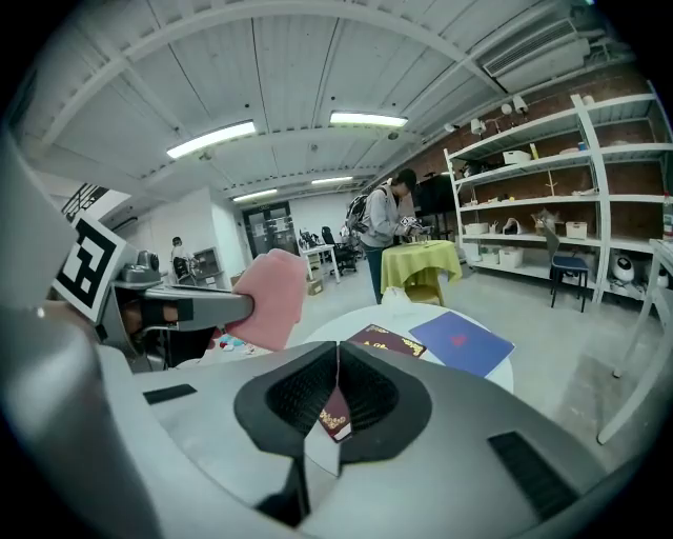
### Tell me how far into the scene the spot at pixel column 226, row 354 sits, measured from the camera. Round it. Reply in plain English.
Looking through the camera, the spot at pixel column 226, row 354 is about 139cm away.

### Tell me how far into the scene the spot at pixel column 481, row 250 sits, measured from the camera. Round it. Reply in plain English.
Looking through the camera, the spot at pixel column 481, row 250 is about 193cm away.

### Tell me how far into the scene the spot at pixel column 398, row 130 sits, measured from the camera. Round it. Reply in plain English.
Looking through the camera, the spot at pixel column 398, row 130 is about 260cm away.

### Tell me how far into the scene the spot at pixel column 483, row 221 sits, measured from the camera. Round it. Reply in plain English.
Looking through the camera, the spot at pixel column 483, row 221 is about 210cm away.

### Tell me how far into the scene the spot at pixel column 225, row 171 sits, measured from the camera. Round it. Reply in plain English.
Looking through the camera, the spot at pixel column 225, row 171 is about 283cm away.

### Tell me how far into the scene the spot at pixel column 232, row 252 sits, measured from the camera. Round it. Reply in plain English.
Looking through the camera, the spot at pixel column 232, row 252 is about 403cm away.

